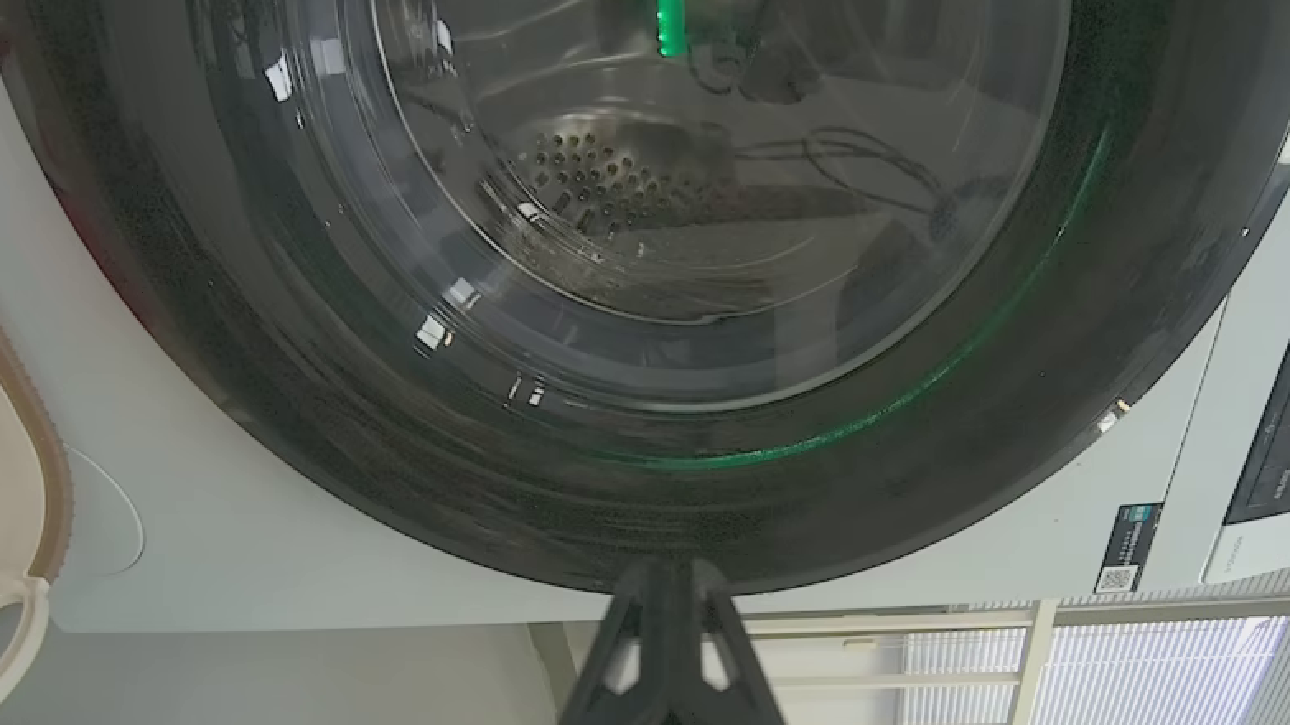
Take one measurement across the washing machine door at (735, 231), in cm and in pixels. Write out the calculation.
True size ≈ 45.1 cm
Edge pixels: (79, 231), (1261, 231)
Size in the image = 1261 - 79 = 1182 px
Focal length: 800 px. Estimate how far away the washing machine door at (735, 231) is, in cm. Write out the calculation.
Distance from the camera = focal length · true size / size in the image = 800 · 45.1 / 1182 = 30.5 cm
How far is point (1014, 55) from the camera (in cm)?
29.7
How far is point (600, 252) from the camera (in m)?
0.371
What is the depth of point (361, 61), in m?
0.330
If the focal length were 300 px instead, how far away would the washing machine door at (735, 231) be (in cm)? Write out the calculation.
Distance from the camera = focal length · true size / size in the image = 300 · 45.1 / 1182 = 11.4 cm
